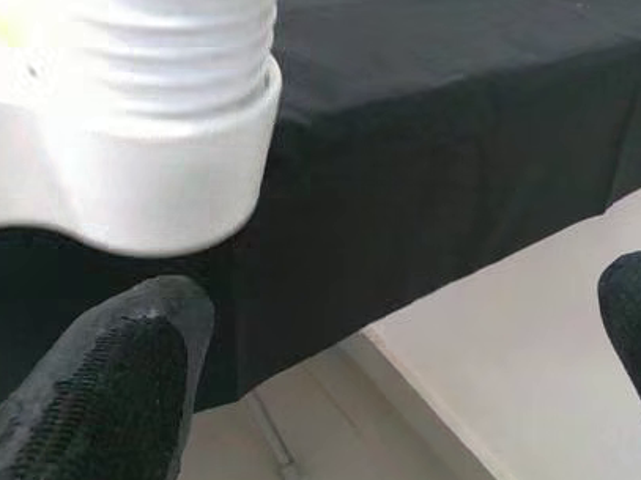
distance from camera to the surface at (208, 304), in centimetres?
The surface at (208, 304) sits about 9.9 cm away.
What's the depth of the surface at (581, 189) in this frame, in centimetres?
I'd say 38.7 cm.
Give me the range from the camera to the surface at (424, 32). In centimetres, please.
It's roughly 32.7 cm from the lens.
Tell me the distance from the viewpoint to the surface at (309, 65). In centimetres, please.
27.5 cm.
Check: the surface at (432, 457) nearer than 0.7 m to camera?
No
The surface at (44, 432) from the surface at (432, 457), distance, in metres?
roughly 0.951 m
